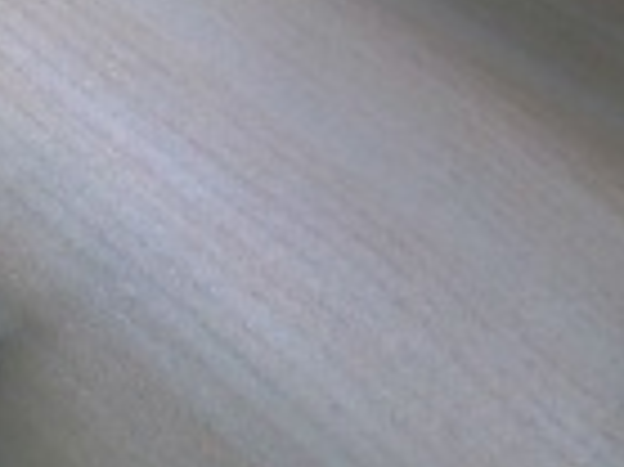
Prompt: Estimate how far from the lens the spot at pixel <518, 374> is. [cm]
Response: 10.2 centimeters

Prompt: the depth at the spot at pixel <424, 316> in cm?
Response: 10.4 centimeters

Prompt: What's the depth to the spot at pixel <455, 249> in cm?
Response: 10.8 centimeters

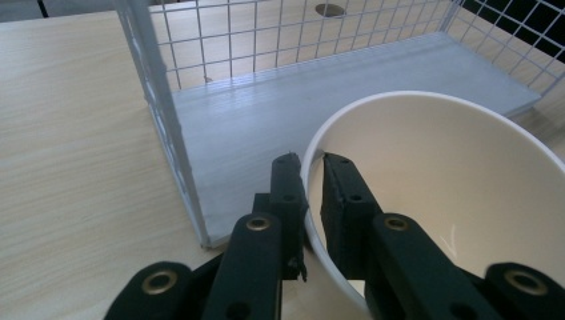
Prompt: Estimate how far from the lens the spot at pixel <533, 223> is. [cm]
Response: 12.5 centimeters

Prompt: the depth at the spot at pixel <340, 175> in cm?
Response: 9.3 centimeters

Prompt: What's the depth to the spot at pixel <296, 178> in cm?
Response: 9.3 centimeters

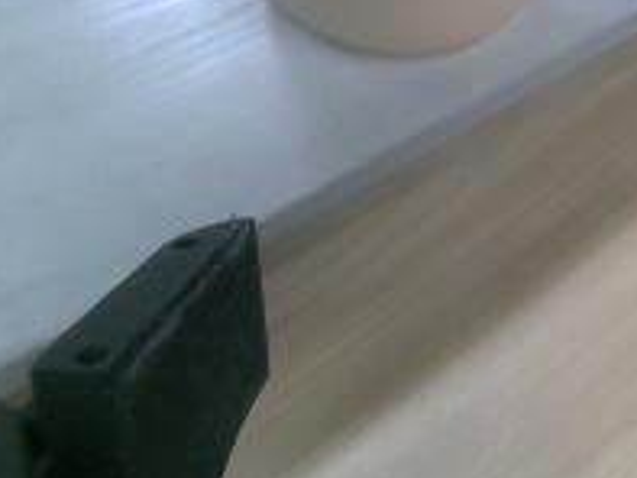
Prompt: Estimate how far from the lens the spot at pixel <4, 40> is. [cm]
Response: 20.5 centimeters

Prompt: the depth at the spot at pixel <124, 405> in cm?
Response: 6.8 centimeters

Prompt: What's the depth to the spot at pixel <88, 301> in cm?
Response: 16.1 centimeters

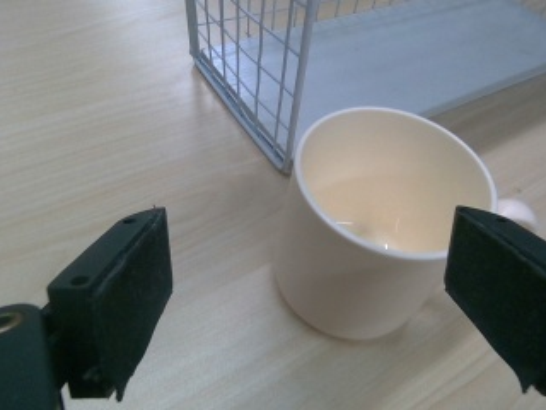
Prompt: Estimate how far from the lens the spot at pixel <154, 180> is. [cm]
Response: 25.2 centimeters

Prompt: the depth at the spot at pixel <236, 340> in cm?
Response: 19.3 centimeters

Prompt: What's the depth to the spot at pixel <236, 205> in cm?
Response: 24.5 centimeters

